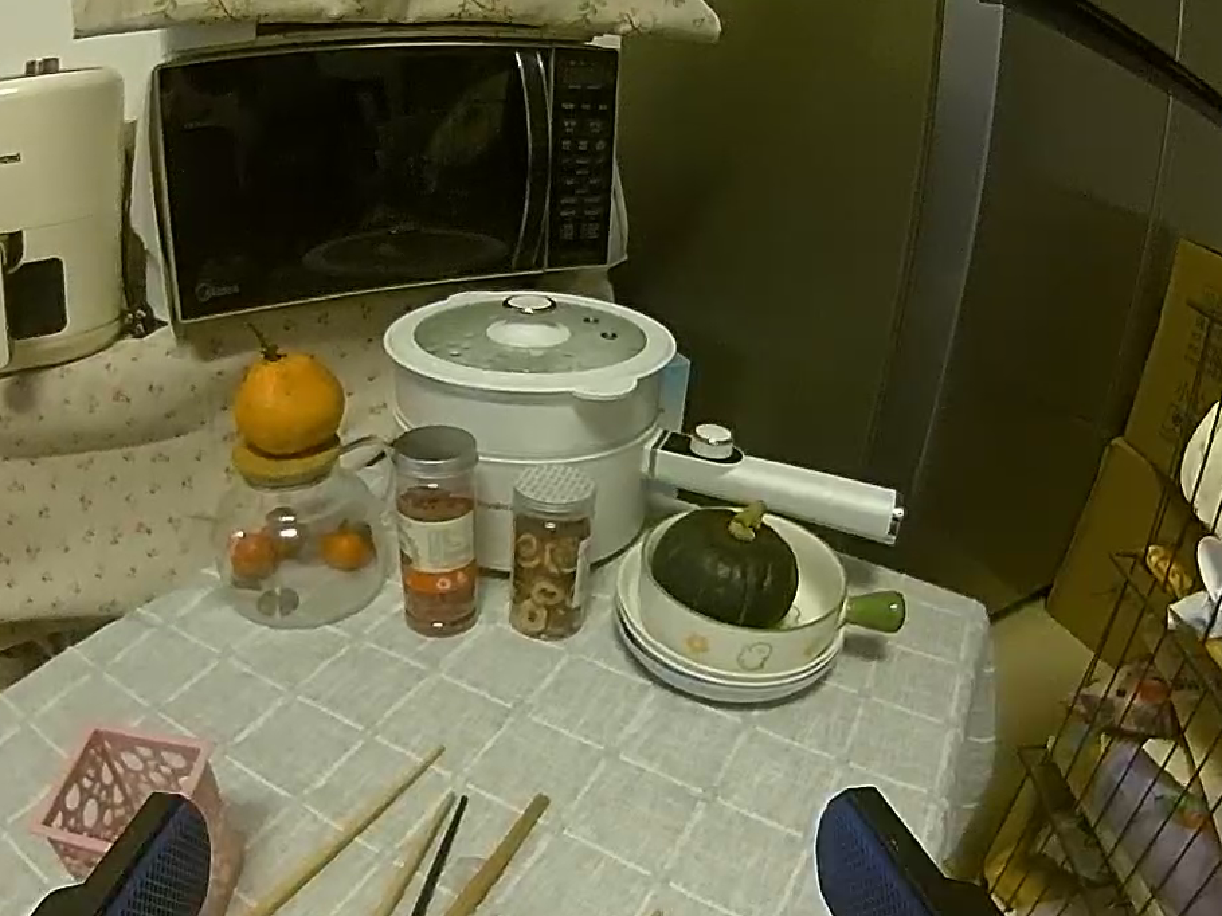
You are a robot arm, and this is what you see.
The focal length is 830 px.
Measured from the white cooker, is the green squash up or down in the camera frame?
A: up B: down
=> B: down
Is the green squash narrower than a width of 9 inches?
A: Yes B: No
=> A: Yes
